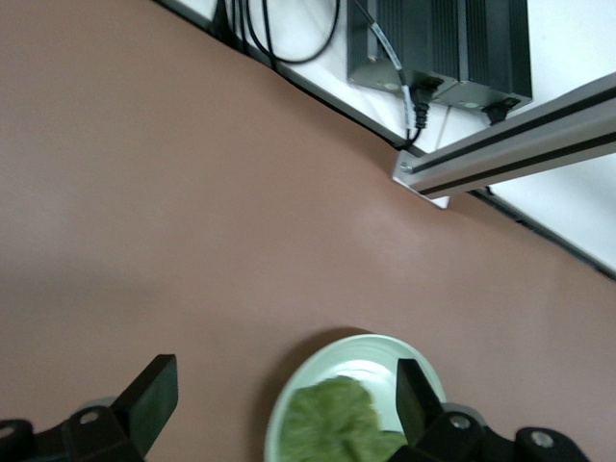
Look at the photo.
Is the lettuce at (332, 423) right of the gripper or left of it?
Options: right | left
Answer: right
Point the gripper at the lettuce at (332, 423): going by the camera picture, up or down?
Options: up | down
Answer: down
Measure how far the mint plate at (375, 357) is from the gripper's fingertips.
Options: 5.9 cm | 12.0 cm | 24.5 cm
Answer: 24.5 cm
depth from camera for the lettuce at (332, 423)
Options: 36.1 cm | 72.6 cm | 146.1 cm
Answer: 36.1 cm
